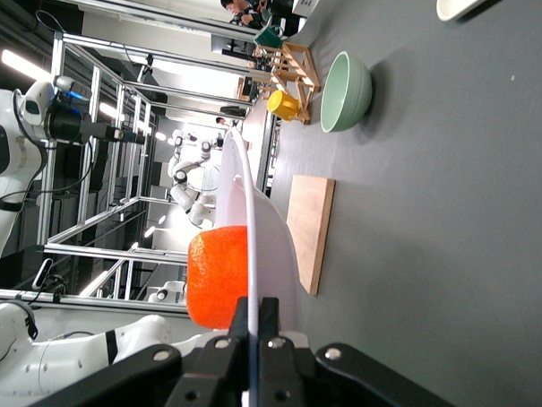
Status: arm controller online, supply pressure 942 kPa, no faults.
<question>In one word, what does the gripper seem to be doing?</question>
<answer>Grasping</answer>
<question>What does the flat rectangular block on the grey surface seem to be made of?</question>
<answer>It seems to be made of wood.</answer>
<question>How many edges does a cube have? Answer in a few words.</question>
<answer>Twelve edges</answer>
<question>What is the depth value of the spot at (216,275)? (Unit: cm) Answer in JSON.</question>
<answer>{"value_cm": 19.1}</answer>
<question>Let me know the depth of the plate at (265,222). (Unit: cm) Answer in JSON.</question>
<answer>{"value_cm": 18.2}</answer>
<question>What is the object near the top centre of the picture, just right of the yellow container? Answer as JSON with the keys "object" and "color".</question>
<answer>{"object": "bowl", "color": "light green"}</answer>
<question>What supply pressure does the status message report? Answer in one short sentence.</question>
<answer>The supply pressure is 942 kPa.</answer>
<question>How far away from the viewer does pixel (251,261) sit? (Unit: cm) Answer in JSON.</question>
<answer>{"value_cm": 15.0}</answer>
